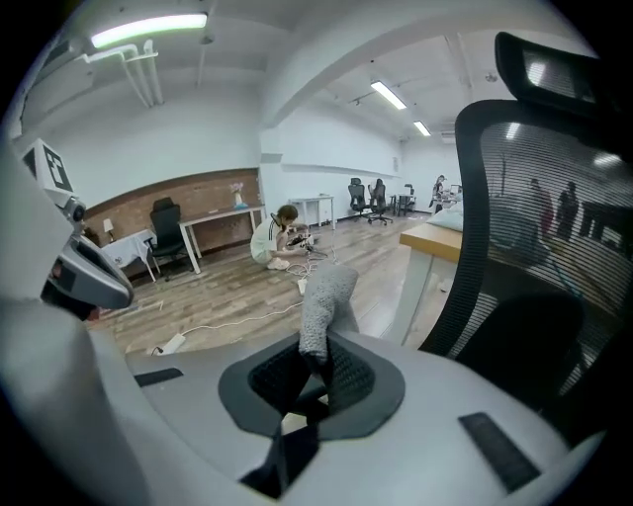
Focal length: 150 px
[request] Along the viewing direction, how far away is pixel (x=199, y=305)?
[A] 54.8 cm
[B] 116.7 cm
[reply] B
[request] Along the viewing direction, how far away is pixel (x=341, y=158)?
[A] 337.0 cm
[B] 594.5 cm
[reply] A
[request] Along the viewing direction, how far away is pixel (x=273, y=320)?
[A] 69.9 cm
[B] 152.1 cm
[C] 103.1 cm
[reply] C
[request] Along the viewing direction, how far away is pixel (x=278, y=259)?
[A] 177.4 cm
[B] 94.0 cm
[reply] A
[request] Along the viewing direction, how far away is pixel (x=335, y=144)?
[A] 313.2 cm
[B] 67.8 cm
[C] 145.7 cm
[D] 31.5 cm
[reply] A
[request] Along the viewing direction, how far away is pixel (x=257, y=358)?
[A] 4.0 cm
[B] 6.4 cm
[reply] B
